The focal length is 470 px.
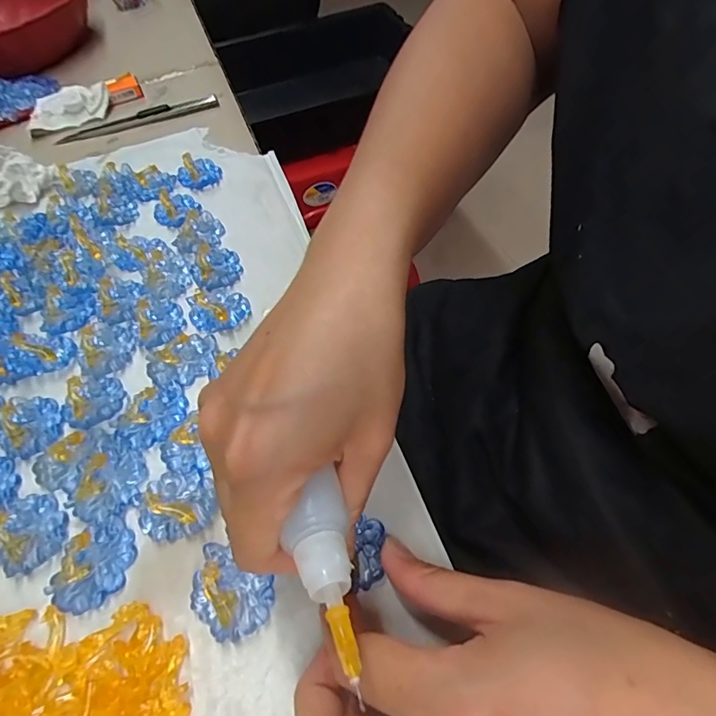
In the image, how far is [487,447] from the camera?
0.303 m

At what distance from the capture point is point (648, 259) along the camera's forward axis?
0.187 meters

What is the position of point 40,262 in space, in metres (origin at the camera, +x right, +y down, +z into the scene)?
(-0.202, -0.061, 0.298)

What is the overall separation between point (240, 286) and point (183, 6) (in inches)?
21.88

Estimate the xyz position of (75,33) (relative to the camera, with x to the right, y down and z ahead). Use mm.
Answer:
(-302, -347, 500)

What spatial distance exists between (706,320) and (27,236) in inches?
14.91

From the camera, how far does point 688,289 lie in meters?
0.172

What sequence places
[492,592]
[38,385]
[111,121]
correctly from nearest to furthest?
[492,592]
[38,385]
[111,121]

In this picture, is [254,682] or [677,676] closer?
[677,676]

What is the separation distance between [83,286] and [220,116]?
0.236m

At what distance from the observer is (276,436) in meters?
0.137

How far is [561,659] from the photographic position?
0.413 ft

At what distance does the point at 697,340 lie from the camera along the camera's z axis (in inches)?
6.54

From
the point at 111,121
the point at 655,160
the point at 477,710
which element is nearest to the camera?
the point at 477,710

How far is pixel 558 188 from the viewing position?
0.241m

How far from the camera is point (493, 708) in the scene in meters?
0.120

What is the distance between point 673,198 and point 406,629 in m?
0.190

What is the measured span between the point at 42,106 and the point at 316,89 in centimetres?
63.3

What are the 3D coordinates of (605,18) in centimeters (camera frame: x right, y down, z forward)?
(10.8, -14.8, 20.4)

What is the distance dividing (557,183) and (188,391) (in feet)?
0.721

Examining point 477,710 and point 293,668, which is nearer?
point 477,710

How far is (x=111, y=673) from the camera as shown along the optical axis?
0.168 m

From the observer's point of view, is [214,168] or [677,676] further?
[214,168]
